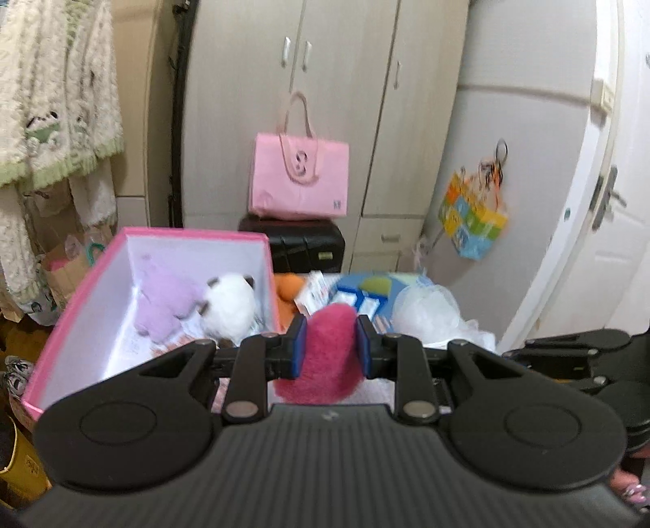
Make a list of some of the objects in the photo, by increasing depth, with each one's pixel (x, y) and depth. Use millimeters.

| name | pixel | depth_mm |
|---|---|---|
| white pink storage box | [95, 339] | 246 |
| white panda plush toy | [227, 311] | 342 |
| purple plush toy | [166, 298] | 355 |
| orange plush toy | [288, 286] | 454 |
| white fluffy robe | [94, 196] | 871 |
| colorful gift bag | [473, 213] | 956 |
| pink tote bag | [292, 178] | 972 |
| black suitcase | [297, 247] | 975 |

